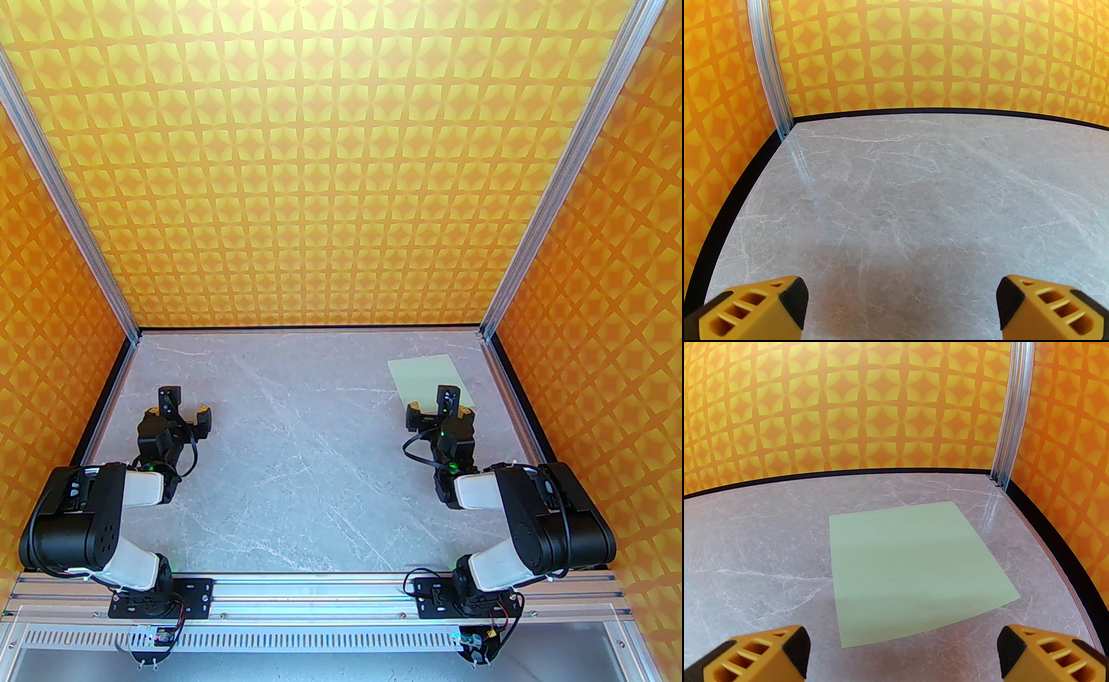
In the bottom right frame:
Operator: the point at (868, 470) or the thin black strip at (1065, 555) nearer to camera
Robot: The thin black strip at (1065, 555)
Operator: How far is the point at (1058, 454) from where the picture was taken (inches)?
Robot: 11.5 inches
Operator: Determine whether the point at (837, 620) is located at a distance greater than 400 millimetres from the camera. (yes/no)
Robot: No
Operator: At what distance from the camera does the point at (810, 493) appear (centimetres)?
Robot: 31.9 centimetres
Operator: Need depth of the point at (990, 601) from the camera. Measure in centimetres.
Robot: 19.9 centimetres
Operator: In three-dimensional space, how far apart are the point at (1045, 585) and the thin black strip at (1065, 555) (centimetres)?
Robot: 10.3 centimetres
